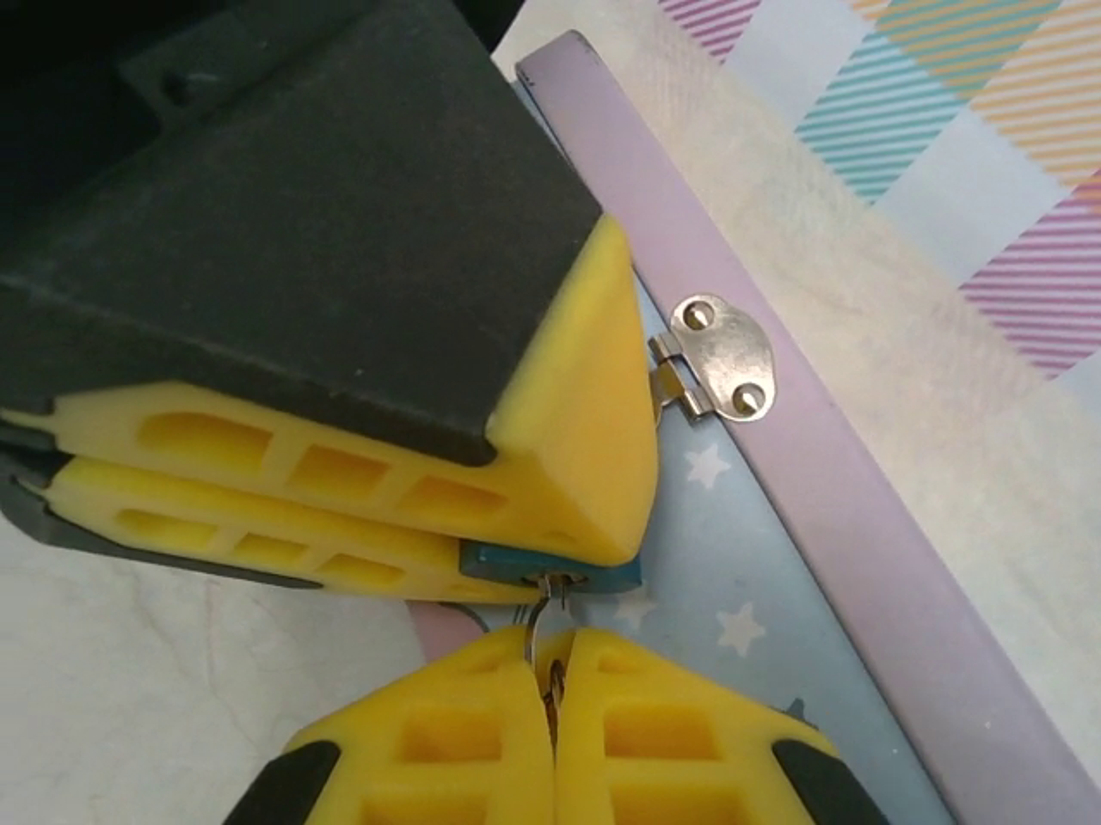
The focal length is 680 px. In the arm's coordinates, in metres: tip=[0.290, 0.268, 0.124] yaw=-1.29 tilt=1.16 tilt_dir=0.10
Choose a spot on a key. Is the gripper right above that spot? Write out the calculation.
Key: at (547, 605)
Where the gripper would land: (385, 797)
Error right in the image ≈ -0.003 m
Error up in the image ≈ 0.007 m
Image right, in the arm's axes = (cos(yaw), sin(yaw)) = (cos(-1.29), sin(-1.29)) = (0.277, -0.961)
Image up, in the arm's axes = (-sin(yaw), cos(yaw)) = (0.961, 0.277)
Move = error right · image right + error up · image up = -0.003 · (0.277, -0.961) + 0.007 · (0.961, 0.277) = (0.006, 0.005) m
Goal = tip + move = (0.290, 0.268) + (0.006, 0.005) = (0.296, 0.273) m
Distance to move = √(0.006² + 0.005²) = 0.008 m
Lined up (within 0.02 m)? 0.008 < 0.02, so yes
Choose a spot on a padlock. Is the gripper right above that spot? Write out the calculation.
Padlock: at (518, 557)
Where the gripper would land: (385, 797)
Error right in the image ≈ -0.010 m (measured in the arm's xy plane; from this camera angle, the point appears right of the landing spot)
Error up in the image ≈ 0.008 m
Image right, in the arm's axes = (cos(yaw), sin(yaw)) = (cos(-1.29), sin(-1.29)) = (0.277, -0.961)
Image up, in the arm's axes = (-sin(yaw), cos(yaw)) = (0.961, 0.277)
Move = error right · image right + error up · image up = -0.010 · (0.277, -0.961) + 0.008 · (0.961, 0.277) = (0.005, 0.012) m
Goal = tip + move = (0.290, 0.268) + (0.005, 0.012) = (0.295, 0.280) m
Distance to move = √(0.005² + 0.012²) = 0.013 m
Lined up (within 0.02 m)? 0.013 < 0.02, so yes
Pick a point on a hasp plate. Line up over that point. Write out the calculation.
Hasp plate: at (723, 360)
Where the gripper would land: (385, 797)
Error right in the image ≈ 0.019 m
Error up in the image ≈ 0.043 m
Image right, in the arm's axes = (cos(yaw), sin(yaw)) = (cos(-1.29), sin(-1.29)) = (0.277, -0.961)
Image up, in the arm's axes = (-sin(yaw), cos(yaw)) = (0.961, 0.277)
Move = error right · image right + error up · image up = 0.019 · (0.277, -0.961) + 0.043 · (0.961, 0.277) = (0.047, -0.006) m
Goal = tip + move = (0.290, 0.268) + (0.047, -0.006) = (0.337, 0.262) m
Distance to move = √(0.047² + (-0.006)²) = 0.047 m
Lined up before the move (within 0.02 m)? 0.047 ≥ 0.02, so no
